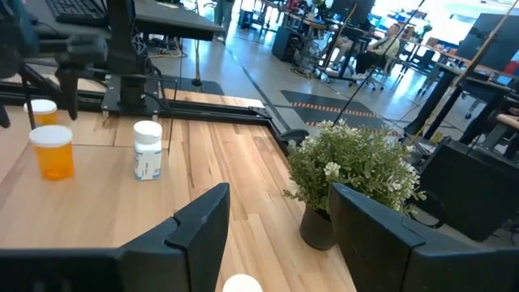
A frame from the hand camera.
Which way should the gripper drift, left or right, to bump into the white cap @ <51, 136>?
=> left
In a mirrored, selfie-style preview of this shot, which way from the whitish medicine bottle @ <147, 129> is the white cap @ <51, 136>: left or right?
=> right
